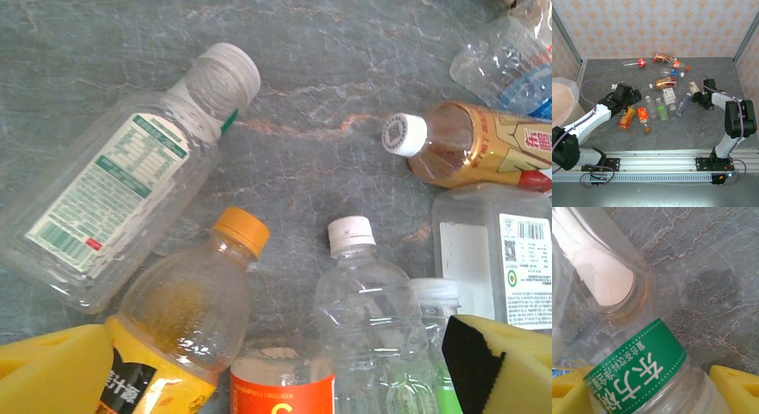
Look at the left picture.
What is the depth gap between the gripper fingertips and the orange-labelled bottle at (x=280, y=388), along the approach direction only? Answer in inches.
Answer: 1.5 in.
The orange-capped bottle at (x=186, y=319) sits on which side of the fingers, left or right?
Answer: Left.
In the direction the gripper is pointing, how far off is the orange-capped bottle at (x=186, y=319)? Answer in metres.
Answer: 0.048 m.
